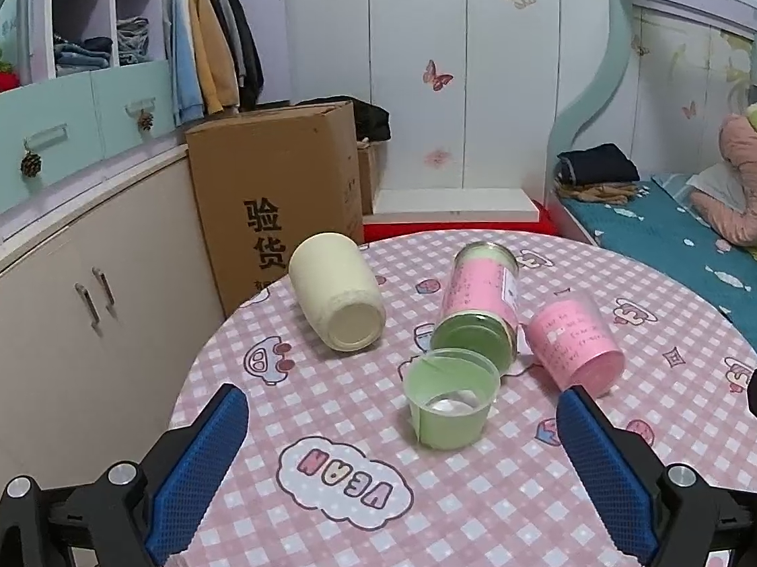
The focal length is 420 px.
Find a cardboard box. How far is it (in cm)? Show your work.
Position in the image: (369, 162)
Edges: (368, 142), (371, 214)
Apparent span = √((371 - 368)² + (214 - 142)²) = 72 px
True span ≈ 26.5 cm
Distance = focal length · true span / apparent span = 420 · 26.5 / 72 = 154.6 cm
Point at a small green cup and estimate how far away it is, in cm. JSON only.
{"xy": [452, 387], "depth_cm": 29.2}
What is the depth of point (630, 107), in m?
1.543
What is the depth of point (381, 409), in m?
0.308
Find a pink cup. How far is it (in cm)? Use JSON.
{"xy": [568, 335], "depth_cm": 29.1}
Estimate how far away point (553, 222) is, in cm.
164.8
